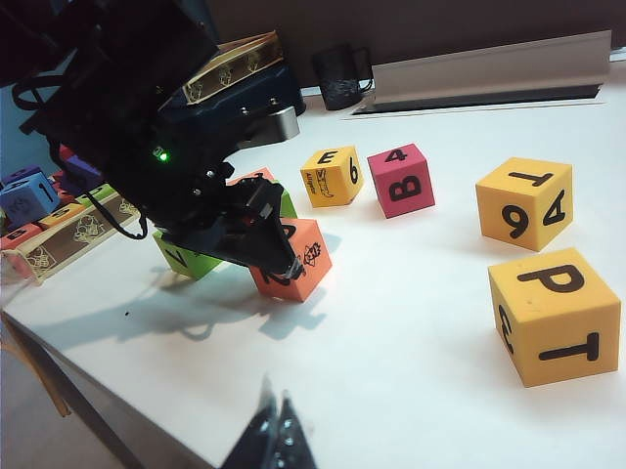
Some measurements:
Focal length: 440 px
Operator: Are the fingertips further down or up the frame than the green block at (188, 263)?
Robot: down
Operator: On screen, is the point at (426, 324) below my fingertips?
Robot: no
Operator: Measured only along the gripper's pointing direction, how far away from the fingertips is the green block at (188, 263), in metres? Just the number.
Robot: 0.301
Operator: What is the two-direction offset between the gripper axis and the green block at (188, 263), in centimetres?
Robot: left by 12.8, down by 17.8
